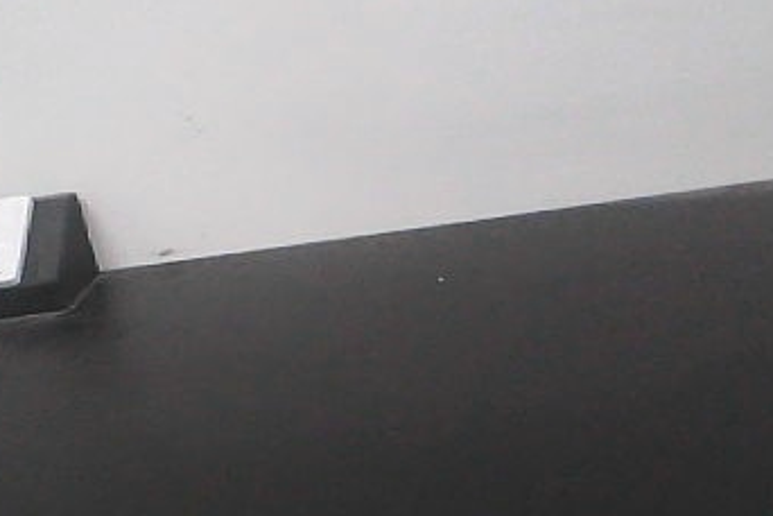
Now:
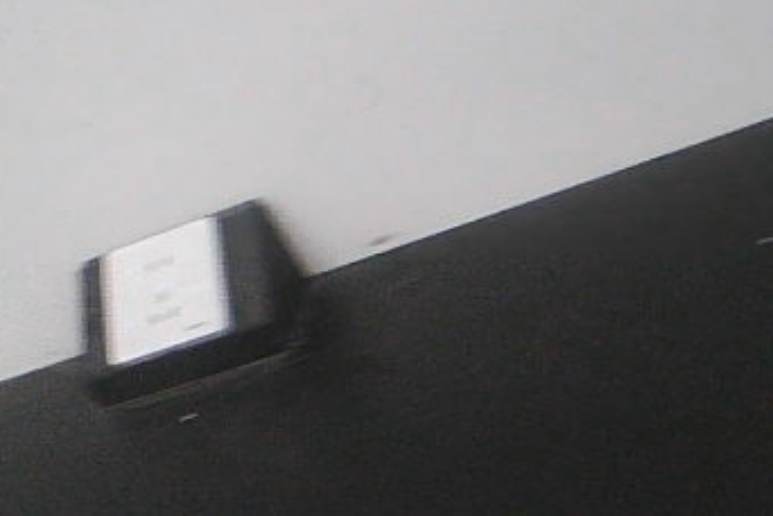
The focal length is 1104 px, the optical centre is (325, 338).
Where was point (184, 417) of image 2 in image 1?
out of view
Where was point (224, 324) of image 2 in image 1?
[14, 276]
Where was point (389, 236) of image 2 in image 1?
[175, 250]
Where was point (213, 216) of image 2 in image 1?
[32, 197]
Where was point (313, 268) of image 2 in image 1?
[102, 264]
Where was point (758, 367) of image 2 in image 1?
[409, 341]
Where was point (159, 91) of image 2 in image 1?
[13, 85]
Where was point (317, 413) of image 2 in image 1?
[79, 345]
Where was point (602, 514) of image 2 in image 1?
[275, 404]
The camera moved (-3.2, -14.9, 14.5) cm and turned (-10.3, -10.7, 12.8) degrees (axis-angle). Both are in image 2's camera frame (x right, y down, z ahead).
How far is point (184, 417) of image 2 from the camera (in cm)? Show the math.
Same point in image 1: out of view, so can't triangulate
Depth by eye ≈ 66.7 cm
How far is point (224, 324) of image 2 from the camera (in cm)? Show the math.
Same point in image 1: (14, 276)
Lens distortion: small
Without the rotation = (14, 276) rotated by (10.3, 10.7, -12.8) degrees = (195, 127)
Disparity in y = 127 − 324 = -197 px
Pixels from centre = 127 − 338 = -211 px
Depth = (focal length × move down − pixels from centre × move ahead) / disparity = (1104 × (-14.9) − (-211) × 14.5) / (-197) = (-16449.6 − (-3059.5)) / (-197) = -13390.1 / (-197) = 68.0 cm
